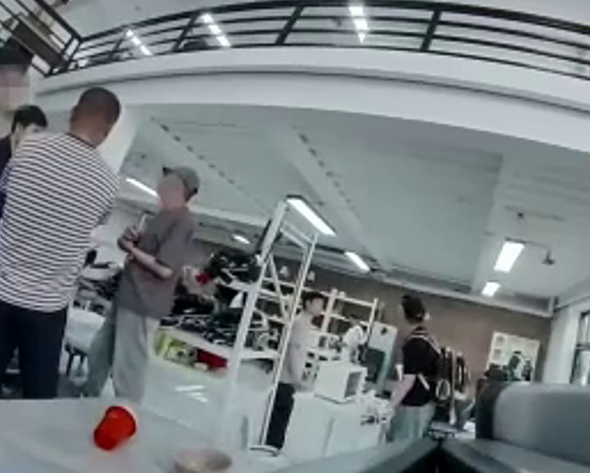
At what distance from the camera does point (x=216, y=141) appear?

4.30 m

Quick one: depth of point (x=497, y=226)?

3.35 m

point (x=467, y=60) further than 0.8 m from cam

yes

